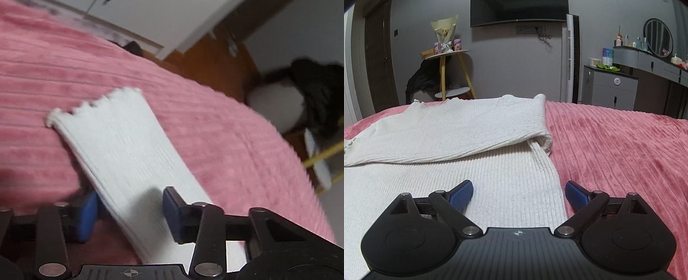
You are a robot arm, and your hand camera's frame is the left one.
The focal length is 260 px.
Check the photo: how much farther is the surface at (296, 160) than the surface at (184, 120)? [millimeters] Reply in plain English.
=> That's about 164 millimetres.
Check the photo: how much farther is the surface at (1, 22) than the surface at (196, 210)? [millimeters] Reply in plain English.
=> That's about 42 millimetres.
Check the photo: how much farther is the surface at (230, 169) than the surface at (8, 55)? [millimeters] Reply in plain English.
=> That's about 104 millimetres.
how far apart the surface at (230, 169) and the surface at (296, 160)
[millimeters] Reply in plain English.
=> My estimate is 215 millimetres.
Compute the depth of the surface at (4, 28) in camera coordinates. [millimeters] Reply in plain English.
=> About 151 millimetres from the camera.
